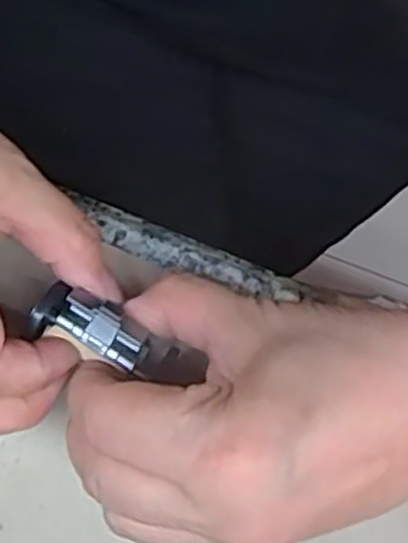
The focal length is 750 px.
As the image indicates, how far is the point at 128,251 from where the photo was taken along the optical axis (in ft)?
0.909

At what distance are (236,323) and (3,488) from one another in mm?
114

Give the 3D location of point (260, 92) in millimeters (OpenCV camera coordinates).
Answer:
(32, -101, 411)

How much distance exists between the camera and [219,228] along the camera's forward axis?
16.66 inches

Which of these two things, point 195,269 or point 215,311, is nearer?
point 215,311

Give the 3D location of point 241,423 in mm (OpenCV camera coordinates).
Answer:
(9, 37, 195)

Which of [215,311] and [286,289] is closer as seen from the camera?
[215,311]

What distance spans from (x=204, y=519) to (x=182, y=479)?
1.2cm

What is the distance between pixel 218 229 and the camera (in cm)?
42.3

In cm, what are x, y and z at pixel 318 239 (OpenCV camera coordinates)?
(7.0, -2.1, 46.3)

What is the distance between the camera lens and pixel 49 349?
235mm

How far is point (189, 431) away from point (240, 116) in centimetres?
25.4

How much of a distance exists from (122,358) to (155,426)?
5.0cm

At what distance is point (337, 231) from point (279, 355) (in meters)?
0.267

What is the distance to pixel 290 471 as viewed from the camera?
0.194m

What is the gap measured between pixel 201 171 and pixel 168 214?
0.031 m

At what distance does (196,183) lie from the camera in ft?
1.377

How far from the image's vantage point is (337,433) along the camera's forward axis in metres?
0.199

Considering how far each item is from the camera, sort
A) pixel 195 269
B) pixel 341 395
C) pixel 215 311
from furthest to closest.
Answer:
1. pixel 195 269
2. pixel 215 311
3. pixel 341 395

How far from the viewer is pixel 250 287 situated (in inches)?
10.90

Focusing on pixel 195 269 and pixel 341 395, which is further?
pixel 195 269

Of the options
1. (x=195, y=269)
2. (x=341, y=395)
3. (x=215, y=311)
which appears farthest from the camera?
(x=195, y=269)

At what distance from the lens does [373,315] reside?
221mm
